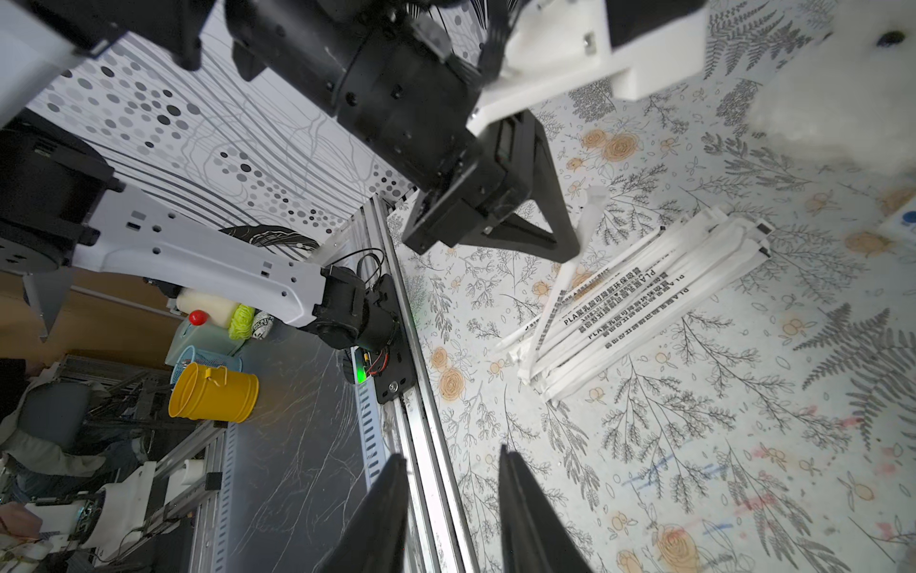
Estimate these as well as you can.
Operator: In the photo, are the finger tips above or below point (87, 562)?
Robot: The finger tips appear above point (87, 562) in the photo.
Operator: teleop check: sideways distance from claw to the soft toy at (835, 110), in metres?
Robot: It comes to 0.278 metres to the right.
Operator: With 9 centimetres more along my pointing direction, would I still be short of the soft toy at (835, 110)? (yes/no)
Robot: yes
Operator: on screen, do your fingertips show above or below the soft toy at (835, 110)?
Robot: In the photo, the fingertips are below the soft toy at (835, 110).
